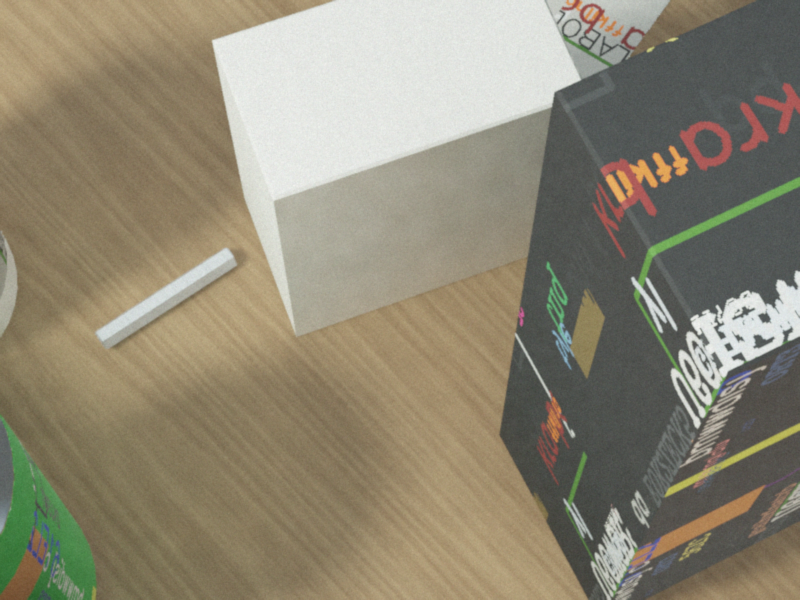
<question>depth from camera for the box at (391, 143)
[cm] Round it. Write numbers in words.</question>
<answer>forty-five centimetres</answer>
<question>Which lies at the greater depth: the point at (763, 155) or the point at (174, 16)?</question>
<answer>the point at (174, 16)</answer>
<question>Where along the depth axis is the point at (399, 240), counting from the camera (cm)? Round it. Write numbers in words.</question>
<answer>fifty centimetres</answer>
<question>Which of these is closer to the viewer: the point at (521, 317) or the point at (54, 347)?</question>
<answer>the point at (521, 317)</answer>
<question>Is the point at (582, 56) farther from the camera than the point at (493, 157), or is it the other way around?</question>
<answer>the point at (582, 56)</answer>
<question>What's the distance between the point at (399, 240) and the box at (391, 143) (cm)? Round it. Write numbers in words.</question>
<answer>five centimetres</answer>
